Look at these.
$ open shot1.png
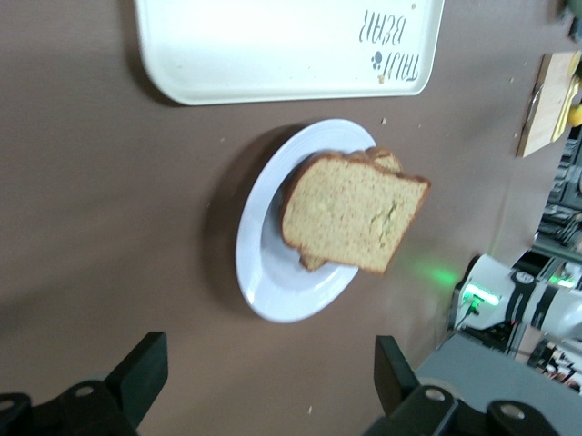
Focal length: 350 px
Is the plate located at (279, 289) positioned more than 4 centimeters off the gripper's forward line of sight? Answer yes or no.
No
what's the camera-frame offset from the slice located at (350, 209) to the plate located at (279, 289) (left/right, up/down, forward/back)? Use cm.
7.1 centimeters left, 8.5 centimeters down, 2.8 centimeters forward
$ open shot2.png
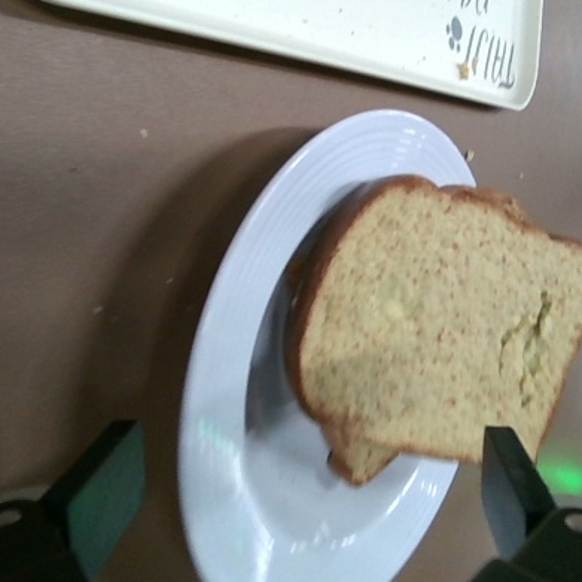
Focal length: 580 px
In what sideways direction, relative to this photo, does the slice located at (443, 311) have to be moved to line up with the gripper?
Left
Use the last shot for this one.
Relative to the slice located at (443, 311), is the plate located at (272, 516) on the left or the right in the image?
Left
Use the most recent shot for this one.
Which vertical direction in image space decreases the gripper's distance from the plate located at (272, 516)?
Down
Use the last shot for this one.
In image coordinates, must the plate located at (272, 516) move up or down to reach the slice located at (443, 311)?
Up
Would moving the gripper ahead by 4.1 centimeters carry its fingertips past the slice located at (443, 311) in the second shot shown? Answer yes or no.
No
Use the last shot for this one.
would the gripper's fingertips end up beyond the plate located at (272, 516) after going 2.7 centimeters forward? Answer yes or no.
No
